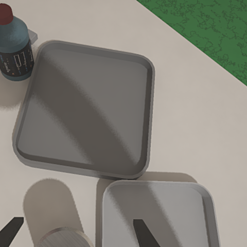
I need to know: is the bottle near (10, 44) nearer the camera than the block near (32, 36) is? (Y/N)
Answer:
Y.
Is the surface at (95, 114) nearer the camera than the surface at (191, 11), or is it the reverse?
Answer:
The surface at (95, 114).
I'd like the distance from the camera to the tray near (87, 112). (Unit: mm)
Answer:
Approximately 499 millimetres.
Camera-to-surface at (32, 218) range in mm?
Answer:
Approximately 413 millimetres.
